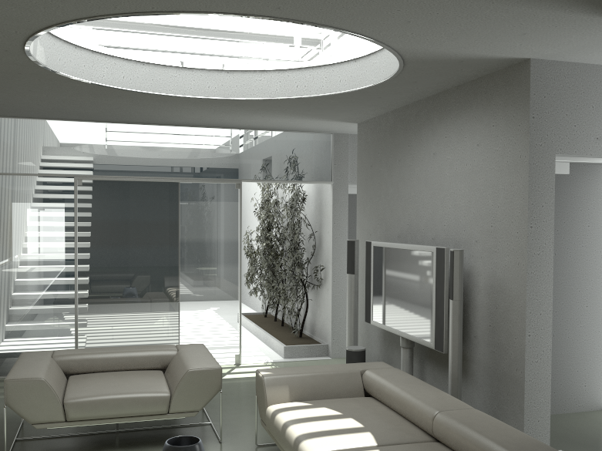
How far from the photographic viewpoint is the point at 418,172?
232 inches

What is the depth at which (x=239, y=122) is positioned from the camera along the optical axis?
737 centimetres

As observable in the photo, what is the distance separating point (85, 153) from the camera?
741cm

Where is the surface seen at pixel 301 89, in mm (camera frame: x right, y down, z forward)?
(2, -1145, 5783)

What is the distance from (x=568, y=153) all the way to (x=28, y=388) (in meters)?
3.94

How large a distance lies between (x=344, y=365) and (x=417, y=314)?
2.44ft

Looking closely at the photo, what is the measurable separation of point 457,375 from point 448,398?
52 cm

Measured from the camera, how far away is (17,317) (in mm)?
7234

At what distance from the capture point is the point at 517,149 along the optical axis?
175 inches

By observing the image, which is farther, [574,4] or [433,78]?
[433,78]

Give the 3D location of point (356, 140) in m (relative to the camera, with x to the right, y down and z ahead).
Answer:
(0.67, -1.02, 8.26)

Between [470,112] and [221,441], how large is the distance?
3053 millimetres

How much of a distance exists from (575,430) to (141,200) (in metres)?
4.94

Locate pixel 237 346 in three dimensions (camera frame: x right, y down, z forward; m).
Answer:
(-0.73, 1.39, 7.82)

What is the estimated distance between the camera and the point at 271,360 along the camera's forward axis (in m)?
8.02

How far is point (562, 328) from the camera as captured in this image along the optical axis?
4.61 meters

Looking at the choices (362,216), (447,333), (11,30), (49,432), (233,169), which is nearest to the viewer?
(11,30)

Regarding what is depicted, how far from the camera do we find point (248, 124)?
297 inches

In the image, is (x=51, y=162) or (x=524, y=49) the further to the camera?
(x=51, y=162)

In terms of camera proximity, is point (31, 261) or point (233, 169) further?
point (233, 169)

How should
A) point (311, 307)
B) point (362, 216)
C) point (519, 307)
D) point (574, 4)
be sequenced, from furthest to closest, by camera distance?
1. point (311, 307)
2. point (362, 216)
3. point (519, 307)
4. point (574, 4)

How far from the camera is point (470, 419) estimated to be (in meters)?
3.65

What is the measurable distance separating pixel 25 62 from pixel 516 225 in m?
3.45
